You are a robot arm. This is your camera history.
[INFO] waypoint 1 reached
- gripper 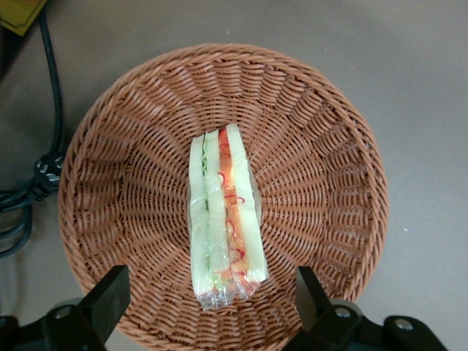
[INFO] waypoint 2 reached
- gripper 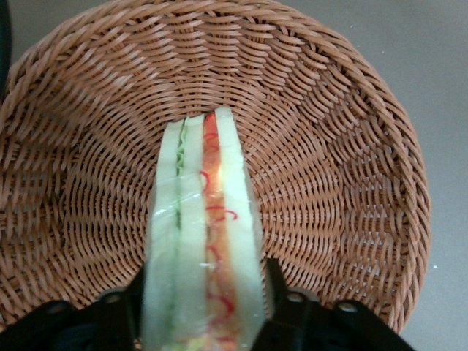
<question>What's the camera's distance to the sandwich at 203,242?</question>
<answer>12.3 cm</answer>
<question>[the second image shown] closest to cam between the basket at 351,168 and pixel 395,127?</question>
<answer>Pixel 395,127</answer>
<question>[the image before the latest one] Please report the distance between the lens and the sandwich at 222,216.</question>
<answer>20.2 cm</answer>
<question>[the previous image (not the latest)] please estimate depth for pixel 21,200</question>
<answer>29.0 cm</answer>
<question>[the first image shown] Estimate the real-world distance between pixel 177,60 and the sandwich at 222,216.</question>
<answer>13.7 cm</answer>
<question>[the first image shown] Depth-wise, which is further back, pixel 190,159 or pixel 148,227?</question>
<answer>Pixel 148,227</answer>
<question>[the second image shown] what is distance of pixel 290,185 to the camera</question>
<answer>21.6 cm</answer>
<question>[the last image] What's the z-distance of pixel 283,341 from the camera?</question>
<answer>8.4 cm</answer>
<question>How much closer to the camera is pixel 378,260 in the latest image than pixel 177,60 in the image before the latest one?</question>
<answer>4.0 cm</answer>
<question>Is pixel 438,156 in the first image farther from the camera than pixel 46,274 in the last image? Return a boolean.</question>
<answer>True</answer>
